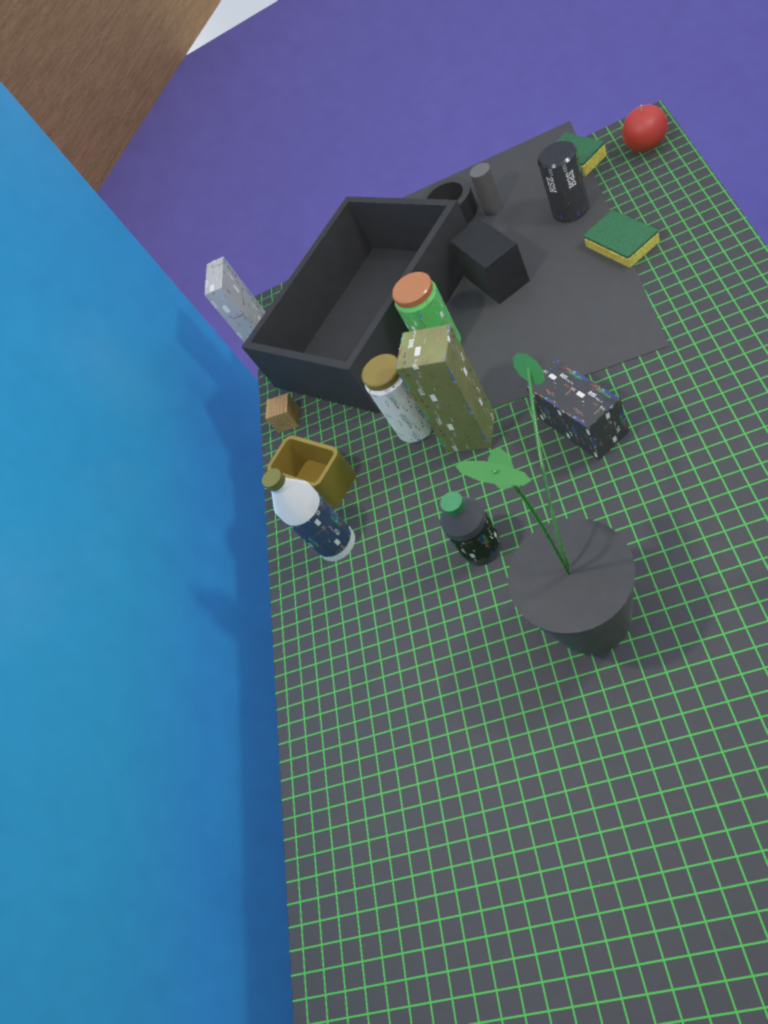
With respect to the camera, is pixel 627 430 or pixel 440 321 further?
pixel 440 321

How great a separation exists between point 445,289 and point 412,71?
2.92m

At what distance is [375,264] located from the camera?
4.907 ft

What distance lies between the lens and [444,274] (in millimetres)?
1327

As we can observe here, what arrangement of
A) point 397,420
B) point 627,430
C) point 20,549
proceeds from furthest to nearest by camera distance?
point 397,420, point 627,430, point 20,549

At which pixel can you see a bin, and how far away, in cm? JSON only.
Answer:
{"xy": [311, 466], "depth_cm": 129.1}

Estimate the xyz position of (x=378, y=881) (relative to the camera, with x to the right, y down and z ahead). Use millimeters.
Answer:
(-7, 448, 901)

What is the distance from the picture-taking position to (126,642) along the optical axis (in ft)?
3.38

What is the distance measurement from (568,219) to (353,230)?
1.366ft

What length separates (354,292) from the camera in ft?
4.85

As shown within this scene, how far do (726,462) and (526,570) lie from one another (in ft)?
1.09

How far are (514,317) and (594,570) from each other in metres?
0.58

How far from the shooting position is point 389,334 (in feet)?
4.11

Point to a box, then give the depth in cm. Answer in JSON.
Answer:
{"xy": [232, 298], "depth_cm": 138.9}

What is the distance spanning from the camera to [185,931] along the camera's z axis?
940mm

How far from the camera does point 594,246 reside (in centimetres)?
125.8

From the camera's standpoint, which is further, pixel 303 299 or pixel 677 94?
pixel 677 94

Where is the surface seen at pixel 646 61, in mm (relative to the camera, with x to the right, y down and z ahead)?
(1042, -1788, 2952)

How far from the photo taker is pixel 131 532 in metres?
1.13
